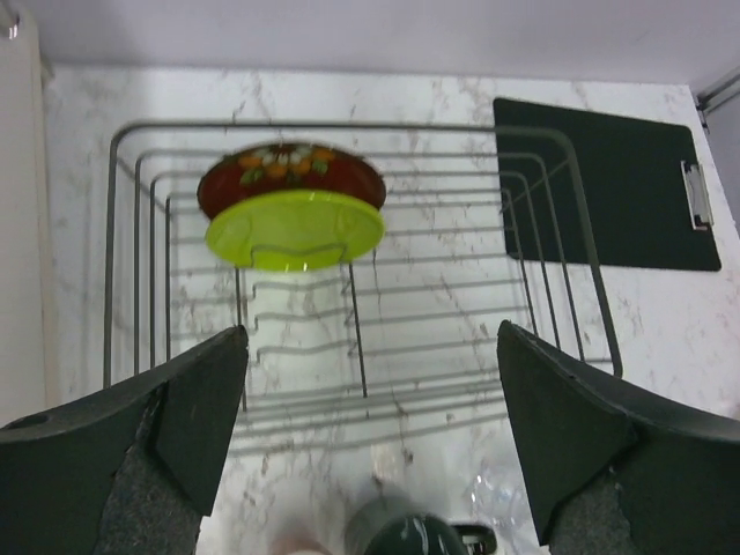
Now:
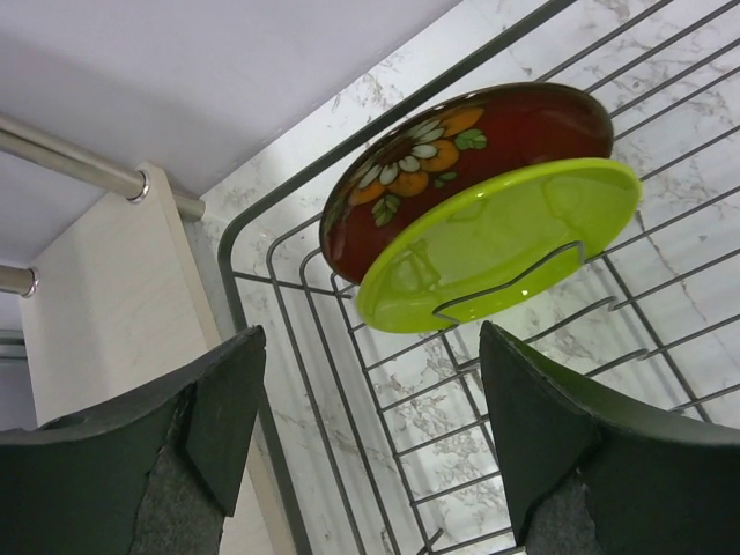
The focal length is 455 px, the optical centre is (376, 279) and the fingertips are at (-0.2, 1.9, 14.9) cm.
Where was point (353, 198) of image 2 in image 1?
[241, 160]
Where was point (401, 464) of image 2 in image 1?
[165, 350]
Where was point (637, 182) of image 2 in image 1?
[384, 233]
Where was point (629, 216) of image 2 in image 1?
[371, 248]
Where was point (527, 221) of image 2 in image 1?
[327, 223]
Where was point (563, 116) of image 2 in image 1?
[367, 181]
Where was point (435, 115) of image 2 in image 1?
[315, 147]
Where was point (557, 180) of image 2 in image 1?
[350, 211]
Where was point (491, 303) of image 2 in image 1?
[282, 263]
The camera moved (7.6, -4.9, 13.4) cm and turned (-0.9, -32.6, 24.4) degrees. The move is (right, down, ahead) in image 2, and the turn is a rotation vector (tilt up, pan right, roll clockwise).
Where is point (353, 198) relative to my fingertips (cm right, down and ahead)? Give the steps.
In image 1: (241, 160)
Lens distortion: small
Without the rotation = (241, 160) rotated by (0.9, 32.6, -24.4) degrees = (461, 166)
Shift in x = 461 − 353 = 108 px
Pixels from centre = 461 − 376 = 85 px
Depth = (focal length × move right − pixels from centre × move ahead) / shift = (455 × 7.6 − 85 × 13.4) / 108 = (3458 − 1139) / 108 = 2319 / 108 = 21.5 cm
Right of the camera = (x − centre x) × depth / focal length = (353 − 376) × 21.5 / 455 = -1.1 cm
Down from the camera = (y − centre y) × depth / focal length = (198 − 279) × 21.5 / 455 = -3.8 cm
From the fingertips = (right, down, depth) − fingertips = (-1.1, -3.8, 21.5) − (-0.2, 1.9, 14.9) = (-0.9, -5.7, 6.6) cm
Between the fingers? no
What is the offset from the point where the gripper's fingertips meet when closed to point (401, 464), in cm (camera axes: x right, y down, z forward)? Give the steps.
In image 1: (165, 350)
Lens distortion: small
Without the rotation = (165, 350) rotated by (0.9, 32.6, -24.4) degrees = (473, 360)
Shift in y = 360 − 464 = -104 px
Pixels from centre = 360 − 279 = 81 px
Depth = (focal length × move down − pixels from centre × move ahead) / shift = (455 × (-4.9) − 81 × 13.4) / (-104) = (-2229.5 − 1085.4) / (-104) = -3314.9 / (-104) = 31.9 cm
Right of the camera = (x − centre x) × depth / focal length = (401 − 376) × 31.9 / 455 = 1.8 cm
Down from the camera = (y − centre y) × depth / focal length = (464 − 279) × 31.9 / 455 = 13.0 cm
From the fingertips = (right, down, depth) − fingertips = (1.8, 13.0, 31.9) − (-0.2, 1.9, 14.9) = (2.0, 11.1, 17.0) cm
Between the fingers? no
